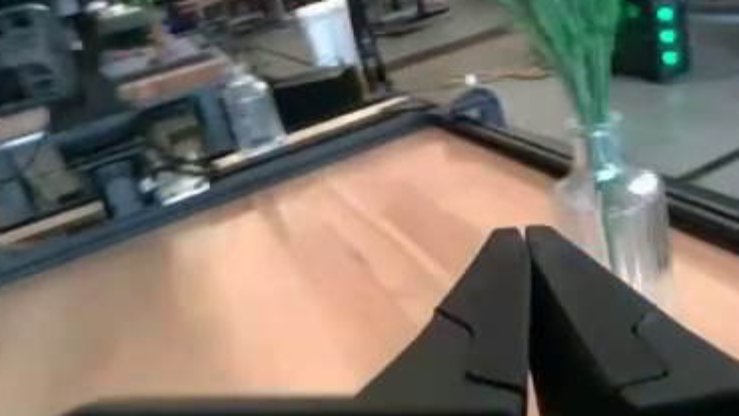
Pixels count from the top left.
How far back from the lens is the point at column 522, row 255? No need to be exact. About 0.09 metres from the camera.
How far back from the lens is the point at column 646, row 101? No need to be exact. About 3.14 metres from the camera.
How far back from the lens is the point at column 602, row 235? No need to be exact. About 0.33 metres from the camera.
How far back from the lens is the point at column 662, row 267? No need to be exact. About 0.34 metres from the camera.
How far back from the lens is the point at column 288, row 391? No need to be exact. About 0.40 metres from the camera.
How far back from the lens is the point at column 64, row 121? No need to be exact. About 0.68 metres from the camera.
